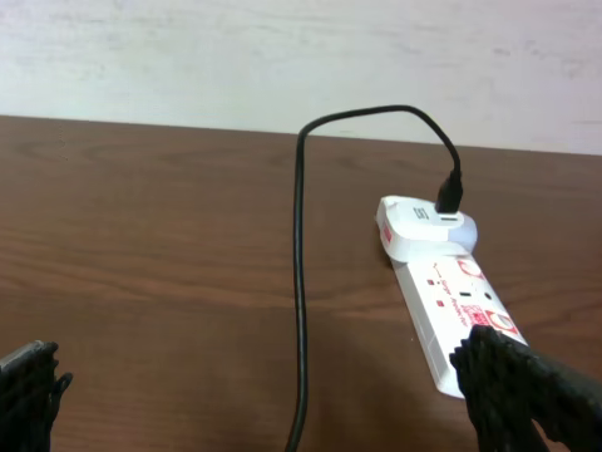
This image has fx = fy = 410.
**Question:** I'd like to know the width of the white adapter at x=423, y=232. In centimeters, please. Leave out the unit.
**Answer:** 4.6

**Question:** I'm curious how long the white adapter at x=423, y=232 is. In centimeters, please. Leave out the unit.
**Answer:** 7.2

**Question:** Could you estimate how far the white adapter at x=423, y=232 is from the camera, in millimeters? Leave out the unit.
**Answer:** 311

